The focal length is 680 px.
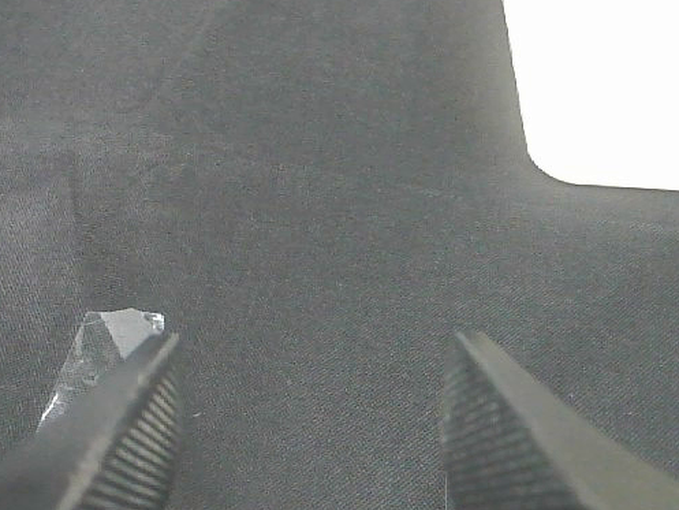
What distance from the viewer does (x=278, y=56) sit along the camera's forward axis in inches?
21.95

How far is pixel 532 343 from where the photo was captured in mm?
413

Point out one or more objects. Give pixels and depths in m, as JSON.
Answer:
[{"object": "black tablecloth", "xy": [287, 149], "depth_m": 0.498}]

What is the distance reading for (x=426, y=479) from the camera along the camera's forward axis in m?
0.367

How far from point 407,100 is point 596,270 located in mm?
192

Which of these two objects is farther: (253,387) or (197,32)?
(197,32)

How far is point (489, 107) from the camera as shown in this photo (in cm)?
52.9

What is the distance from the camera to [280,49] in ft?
1.849

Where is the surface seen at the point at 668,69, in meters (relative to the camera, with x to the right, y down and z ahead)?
(0.185, -0.105, 0.390)

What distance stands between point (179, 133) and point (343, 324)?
20.0 cm

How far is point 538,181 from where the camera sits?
486 mm

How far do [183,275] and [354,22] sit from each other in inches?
11.40

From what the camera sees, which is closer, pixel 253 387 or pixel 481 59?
pixel 253 387

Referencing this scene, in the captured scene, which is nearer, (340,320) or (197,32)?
(340,320)

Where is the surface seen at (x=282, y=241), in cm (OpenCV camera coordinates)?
(-3.8, -0.9, 45.1)

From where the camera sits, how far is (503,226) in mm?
462

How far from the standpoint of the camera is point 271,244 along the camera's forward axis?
1.473 ft

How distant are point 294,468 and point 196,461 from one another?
0.052 metres
